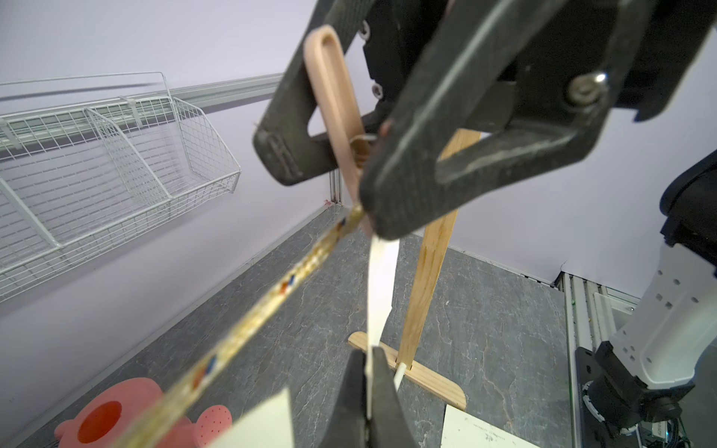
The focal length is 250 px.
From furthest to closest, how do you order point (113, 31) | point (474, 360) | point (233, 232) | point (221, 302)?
point (233, 232) > point (221, 302) > point (474, 360) > point (113, 31)

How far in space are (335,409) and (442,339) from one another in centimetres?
50.8

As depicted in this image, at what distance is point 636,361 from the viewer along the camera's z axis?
1.069 feet

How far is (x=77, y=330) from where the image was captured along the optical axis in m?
0.421

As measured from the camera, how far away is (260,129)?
0.081m

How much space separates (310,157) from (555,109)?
0.076 m

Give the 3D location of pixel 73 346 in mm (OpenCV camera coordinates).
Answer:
(-481, 196, 419)

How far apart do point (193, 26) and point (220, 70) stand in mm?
68

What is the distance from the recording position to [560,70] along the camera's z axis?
64mm

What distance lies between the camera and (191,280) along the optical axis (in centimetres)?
56.9

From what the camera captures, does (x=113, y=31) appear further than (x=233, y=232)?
No

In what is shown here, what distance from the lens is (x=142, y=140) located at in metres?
0.411

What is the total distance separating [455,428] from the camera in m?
0.392

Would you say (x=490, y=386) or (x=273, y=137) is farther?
(x=490, y=386)

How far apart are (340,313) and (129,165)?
44.9 centimetres

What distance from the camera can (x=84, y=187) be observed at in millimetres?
369

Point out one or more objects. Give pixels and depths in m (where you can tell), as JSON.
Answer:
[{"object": "string", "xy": [272, 310]}, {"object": "peach clothespin", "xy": [333, 108], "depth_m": 0.078}]

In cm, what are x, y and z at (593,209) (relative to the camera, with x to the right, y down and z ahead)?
(52.2, -2.4, 56.5)
